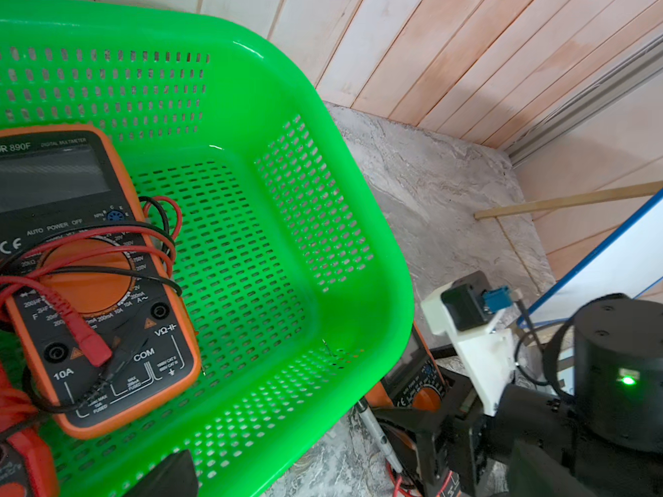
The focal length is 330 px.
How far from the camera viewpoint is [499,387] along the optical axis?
0.234 m

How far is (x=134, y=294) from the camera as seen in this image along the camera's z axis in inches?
8.12

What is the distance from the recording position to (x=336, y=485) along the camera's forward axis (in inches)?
10.65

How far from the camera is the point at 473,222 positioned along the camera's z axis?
0.522 m

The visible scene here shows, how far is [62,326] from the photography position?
0.188 meters

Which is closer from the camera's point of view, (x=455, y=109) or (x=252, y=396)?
(x=252, y=396)

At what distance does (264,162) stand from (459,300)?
207 mm

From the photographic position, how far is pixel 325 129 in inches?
10.88

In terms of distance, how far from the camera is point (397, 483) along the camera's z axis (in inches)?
11.22

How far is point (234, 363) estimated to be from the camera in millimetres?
264

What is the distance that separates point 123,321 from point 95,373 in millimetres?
28

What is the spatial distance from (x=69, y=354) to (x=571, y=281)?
0.389 metres

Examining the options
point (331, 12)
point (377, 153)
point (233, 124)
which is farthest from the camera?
point (377, 153)

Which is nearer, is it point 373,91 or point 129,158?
point 129,158

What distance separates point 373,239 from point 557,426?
17.5cm

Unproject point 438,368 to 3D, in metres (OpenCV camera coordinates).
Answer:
(0.108, 0.115, 0.327)

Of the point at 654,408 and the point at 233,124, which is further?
the point at 233,124

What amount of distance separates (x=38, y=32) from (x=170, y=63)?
0.071 meters

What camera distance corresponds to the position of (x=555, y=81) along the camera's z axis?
21.38 inches

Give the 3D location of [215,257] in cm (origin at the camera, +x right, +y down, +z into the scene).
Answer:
(-9.6, 0.8, 28.8)

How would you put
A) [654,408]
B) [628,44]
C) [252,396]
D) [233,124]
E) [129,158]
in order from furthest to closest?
[628,44] > [233,124] > [129,158] > [252,396] > [654,408]

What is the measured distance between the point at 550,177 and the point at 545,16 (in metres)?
0.308

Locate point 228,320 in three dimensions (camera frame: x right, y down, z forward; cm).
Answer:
(-8.2, 5.6, 27.4)
